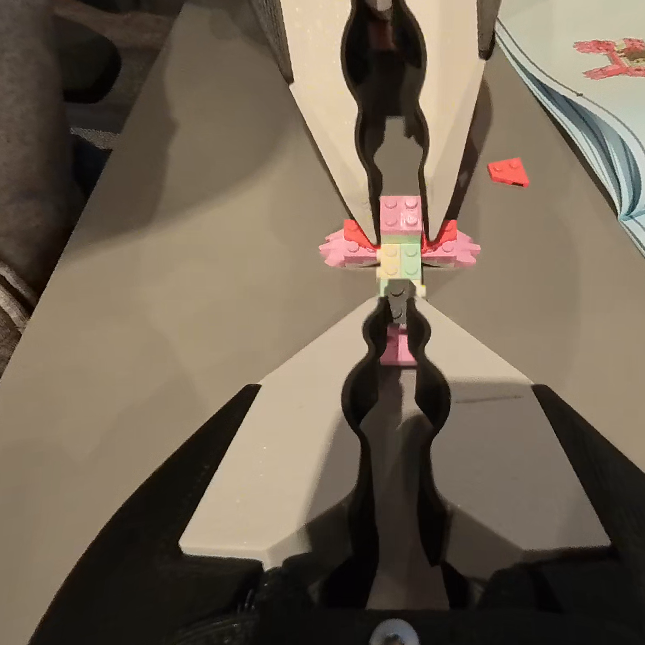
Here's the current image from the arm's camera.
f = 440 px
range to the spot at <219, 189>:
225 mm.
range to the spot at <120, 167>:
238 mm.
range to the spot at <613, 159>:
179 mm.
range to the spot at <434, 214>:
169 mm.
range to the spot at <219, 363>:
191 mm.
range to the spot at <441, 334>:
109 mm.
